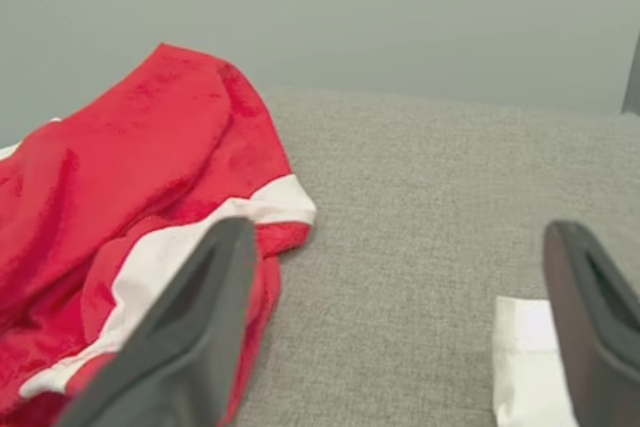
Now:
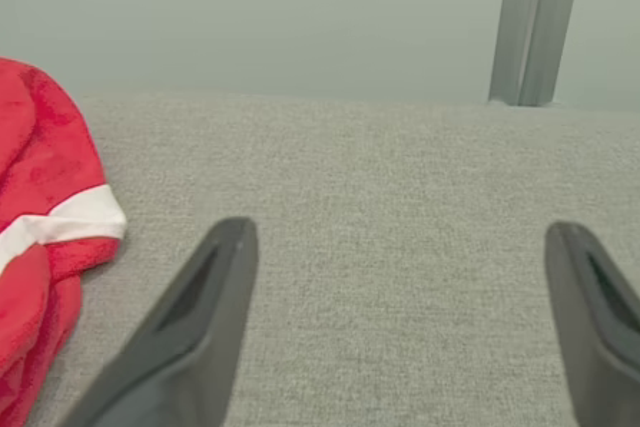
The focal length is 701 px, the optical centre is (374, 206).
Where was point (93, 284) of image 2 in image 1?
[289, 265]
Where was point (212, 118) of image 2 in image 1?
[375, 117]
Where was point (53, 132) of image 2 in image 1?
[243, 123]
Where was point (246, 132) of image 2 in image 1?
[410, 132]
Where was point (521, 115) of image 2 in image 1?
out of view
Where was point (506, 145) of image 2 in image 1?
out of view
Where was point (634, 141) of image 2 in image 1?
out of view
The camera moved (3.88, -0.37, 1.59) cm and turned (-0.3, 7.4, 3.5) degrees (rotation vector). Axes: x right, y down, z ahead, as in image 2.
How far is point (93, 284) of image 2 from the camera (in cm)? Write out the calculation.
In image 1: (289, 265)
Lens distortion: small
Without the rotation = (289, 265) rotated by (0.3, -7.4, -3.5) degrees = (199, 271)
Shift in x = 199 − 93 = 106 px
Pixels from centre = 199 − 374 = -175 px
Depth = (focal length × move right − pixels from centre × move ahead) / shift = (701 × 3.88 − (-175) × 1.59) / 106 = (2719.88 − (-278.25)) / 106 = 2998.13 / 106 = 28.3 cm
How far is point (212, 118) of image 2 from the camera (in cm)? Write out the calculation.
In image 1: (375, 117)
Lens distortion: small
Without the rotation = (375, 117) rotated by (0.3, -7.4, -3.5) degrees = (278, 115)
Shift in x = 278 − 212 = 66 px
Pixels from centre = 278 − 374 = -96 px
Depth = (focal length × move right − pixels from centre × move ahead) / shift = (701 × 3.88 − (-96) × 1.59) / 66 = (2719.88 − (-152.64)) / 66 = 2872.52 / 66 = 43.5 cm
